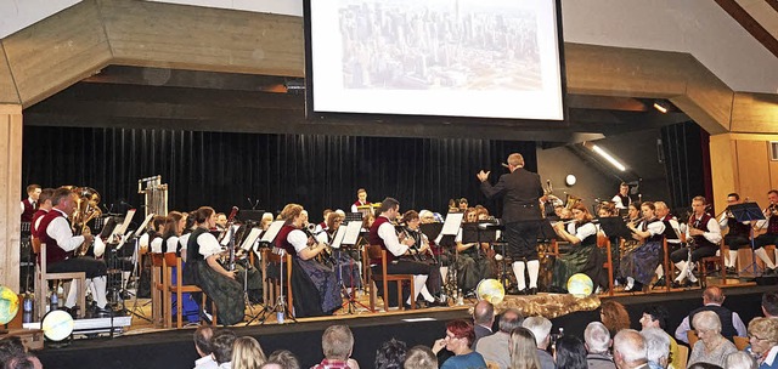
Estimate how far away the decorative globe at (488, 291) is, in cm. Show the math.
Opposite edges: (475, 291), (505, 291)
Physical size: about 29.5 cm
Size in the image = 505 - 475 = 30 px
Focal length: about 740 px
Depth = focal length * physical size / size in the image = 740 * 29.5 / 30 = 727.7 cm
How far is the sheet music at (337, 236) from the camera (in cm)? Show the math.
Opposite edges: (344, 225), (333, 248)
Physical size: about 26.8 cm
Size in the image = sqrt((344 - 333)^2 + (248 - 225)^2) = 25 px
Depth = focal length * physical size / size in the image = 740 * 26.8 / 25 = 793.3 cm
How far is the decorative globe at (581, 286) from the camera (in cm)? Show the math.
Opposite edges: (566, 285), (593, 285)
Physical size: about 28.8 cm
Size in the image = 593 - 566 = 27 px
Depth = focal length * physical size / size in the image = 740 * 28.8 / 27 = 789.3 cm
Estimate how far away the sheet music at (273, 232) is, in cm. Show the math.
Opposite edges: (279, 220), (265, 242)
Physical size: about 25.3 cm
Size in the image = sqrt((279 - 265)^2 + (242 - 220)^2) = 26 px
Depth = focal length * physical size / size in the image = 740 * 25.3 / 26 = 720.1 cm
